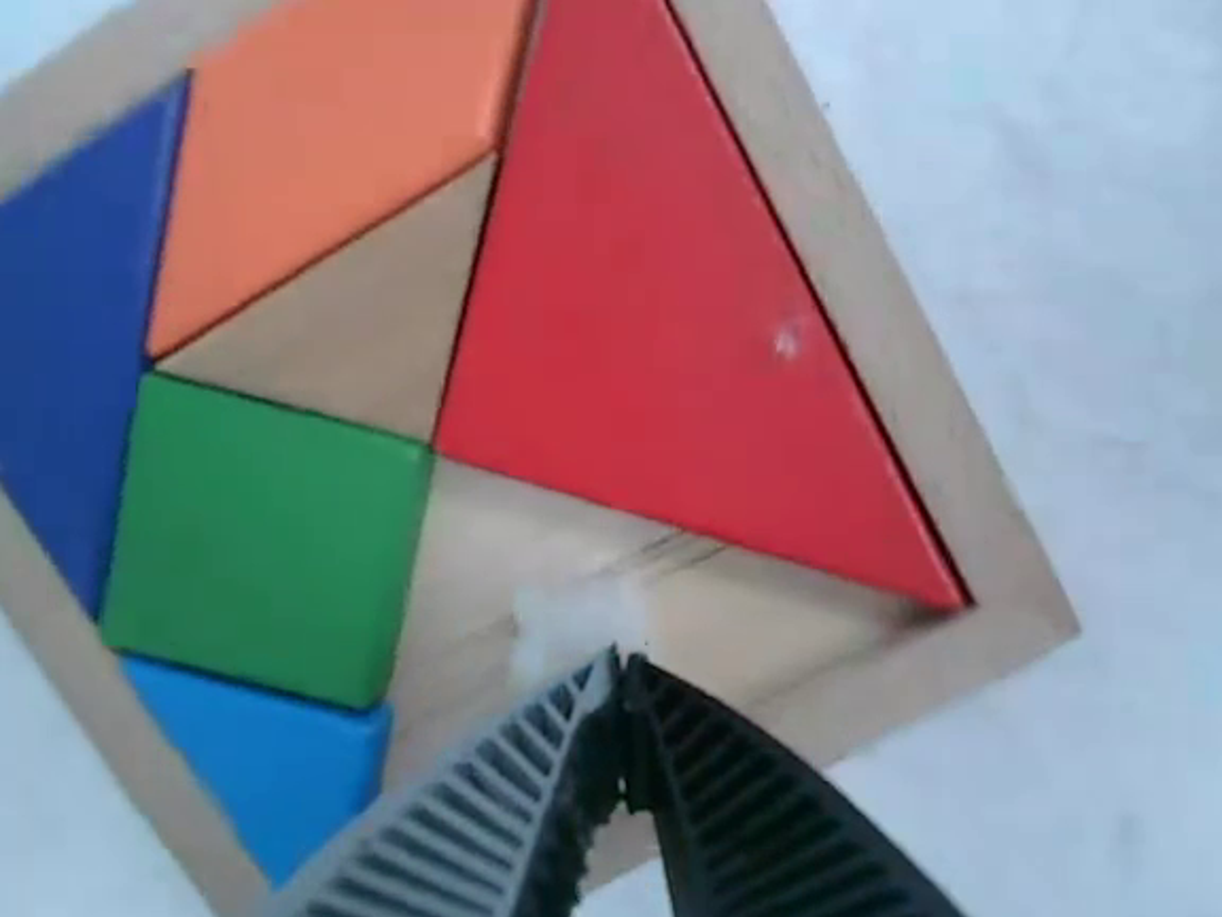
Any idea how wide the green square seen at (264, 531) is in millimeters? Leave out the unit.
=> 34
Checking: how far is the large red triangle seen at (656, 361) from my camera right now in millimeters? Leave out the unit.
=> 110
